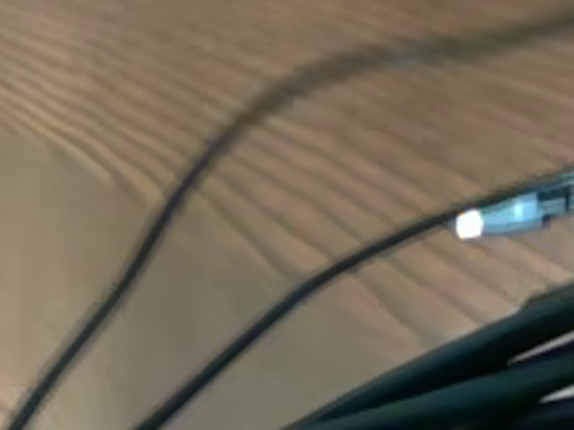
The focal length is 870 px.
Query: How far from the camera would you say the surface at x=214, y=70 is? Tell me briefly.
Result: Maybe 43.9 cm.
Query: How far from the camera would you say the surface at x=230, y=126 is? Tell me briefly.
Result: Maybe 43.1 cm.
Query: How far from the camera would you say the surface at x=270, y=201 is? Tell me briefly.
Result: Maybe 41.1 cm.
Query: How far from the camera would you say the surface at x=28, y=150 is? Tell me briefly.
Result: Maybe 57.5 cm.
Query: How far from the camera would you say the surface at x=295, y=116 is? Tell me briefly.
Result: Maybe 40.0 cm.
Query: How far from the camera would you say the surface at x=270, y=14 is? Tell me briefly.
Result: Maybe 41.0 cm.
